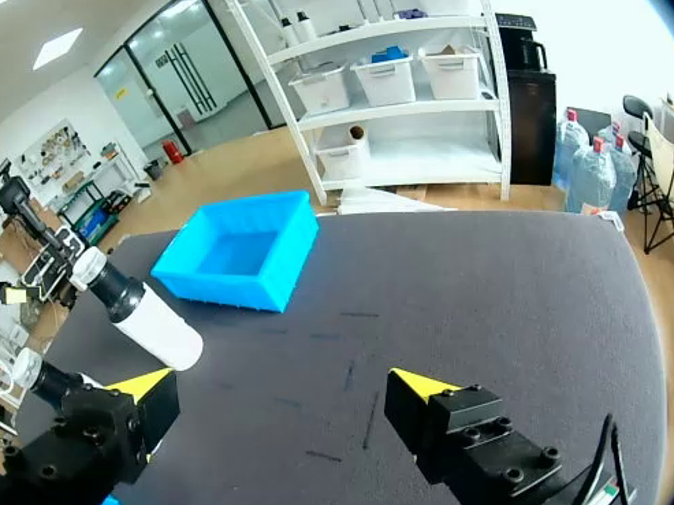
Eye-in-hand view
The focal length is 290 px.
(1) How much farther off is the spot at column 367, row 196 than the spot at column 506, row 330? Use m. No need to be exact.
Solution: 1.35
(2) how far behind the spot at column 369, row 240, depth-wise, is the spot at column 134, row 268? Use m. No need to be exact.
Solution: 0.16
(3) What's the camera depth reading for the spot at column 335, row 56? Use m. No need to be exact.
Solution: 1.53
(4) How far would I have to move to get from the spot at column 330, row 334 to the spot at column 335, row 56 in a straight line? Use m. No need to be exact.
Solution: 1.80
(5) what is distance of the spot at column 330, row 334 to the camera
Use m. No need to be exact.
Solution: 0.32
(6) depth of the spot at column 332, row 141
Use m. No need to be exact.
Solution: 1.70
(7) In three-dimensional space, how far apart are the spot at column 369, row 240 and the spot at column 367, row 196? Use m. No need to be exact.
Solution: 1.25
